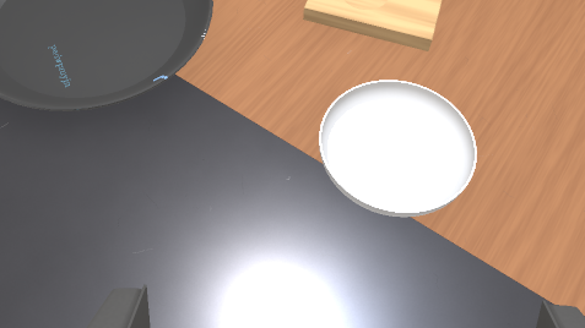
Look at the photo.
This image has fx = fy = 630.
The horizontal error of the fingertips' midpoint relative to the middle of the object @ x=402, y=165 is 14.5 cm.
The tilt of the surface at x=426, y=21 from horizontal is 0°.
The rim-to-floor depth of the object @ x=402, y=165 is 1.2 cm.
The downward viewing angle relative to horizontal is 59°.
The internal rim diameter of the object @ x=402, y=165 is 8.1 cm.
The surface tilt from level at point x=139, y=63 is 0°.
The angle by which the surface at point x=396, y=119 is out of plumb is 90°.
